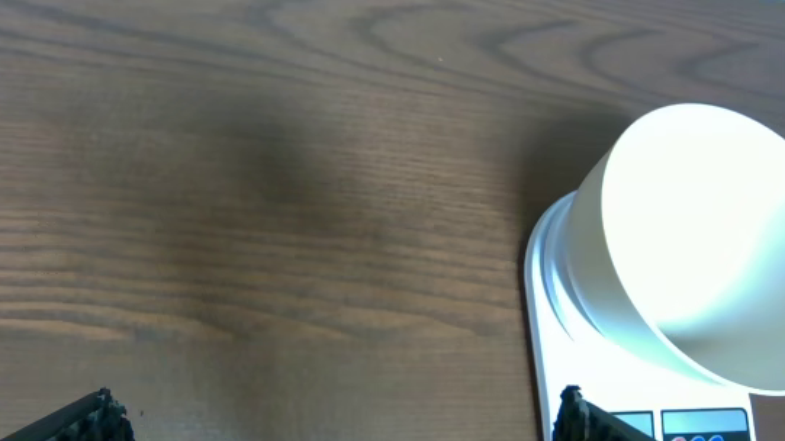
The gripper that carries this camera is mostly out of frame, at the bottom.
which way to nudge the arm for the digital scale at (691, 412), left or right right
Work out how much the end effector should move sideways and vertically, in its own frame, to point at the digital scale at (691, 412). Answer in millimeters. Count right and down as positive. [231, 157]
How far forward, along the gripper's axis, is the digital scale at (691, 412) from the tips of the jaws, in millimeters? 164
